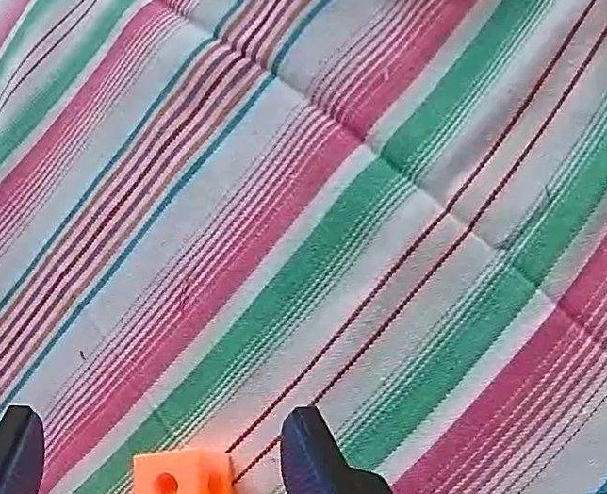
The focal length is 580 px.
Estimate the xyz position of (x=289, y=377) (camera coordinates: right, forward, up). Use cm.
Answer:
(-0.3, 15.2, -3.5)

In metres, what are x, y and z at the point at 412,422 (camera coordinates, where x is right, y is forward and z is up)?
(0.028, 0.138, -0.042)

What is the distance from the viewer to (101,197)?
0.632 feet

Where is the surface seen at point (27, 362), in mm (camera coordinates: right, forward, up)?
(-97, 186, -42)

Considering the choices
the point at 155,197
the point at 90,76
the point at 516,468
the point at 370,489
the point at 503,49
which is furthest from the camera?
the point at 90,76

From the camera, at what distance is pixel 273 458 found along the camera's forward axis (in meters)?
0.147

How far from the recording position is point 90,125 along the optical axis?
204mm

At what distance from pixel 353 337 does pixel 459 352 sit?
28 millimetres

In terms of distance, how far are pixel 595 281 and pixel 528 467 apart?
0.152 feet

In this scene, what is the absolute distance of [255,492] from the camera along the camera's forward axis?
14.6cm

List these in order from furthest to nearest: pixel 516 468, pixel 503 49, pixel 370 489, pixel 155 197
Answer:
pixel 155 197, pixel 503 49, pixel 516 468, pixel 370 489

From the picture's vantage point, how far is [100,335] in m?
0.177

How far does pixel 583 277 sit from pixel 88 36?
0.203 meters

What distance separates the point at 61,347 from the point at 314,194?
99mm

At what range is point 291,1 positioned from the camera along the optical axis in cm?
18.2

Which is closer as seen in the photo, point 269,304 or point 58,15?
point 269,304

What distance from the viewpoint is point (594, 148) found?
0.456 feet

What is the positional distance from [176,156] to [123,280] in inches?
1.74

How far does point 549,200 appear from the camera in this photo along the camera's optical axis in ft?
0.460

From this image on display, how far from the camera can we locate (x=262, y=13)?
0.613 ft

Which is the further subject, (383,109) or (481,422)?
(383,109)

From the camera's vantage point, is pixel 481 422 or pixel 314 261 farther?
pixel 314 261

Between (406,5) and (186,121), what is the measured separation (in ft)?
0.272
